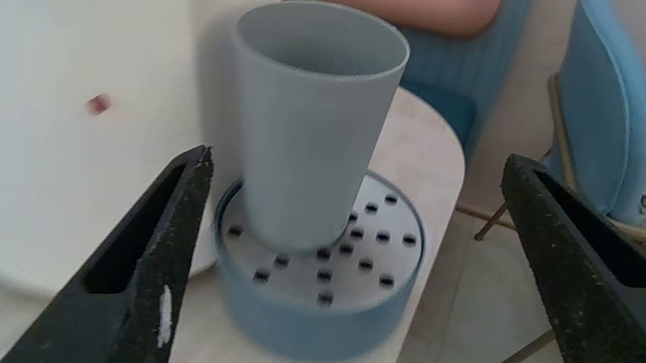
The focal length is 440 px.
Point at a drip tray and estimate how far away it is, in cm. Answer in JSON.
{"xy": [318, 301], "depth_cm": 22.4}
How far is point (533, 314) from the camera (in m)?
1.221
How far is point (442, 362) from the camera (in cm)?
109.1
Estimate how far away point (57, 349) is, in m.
0.070
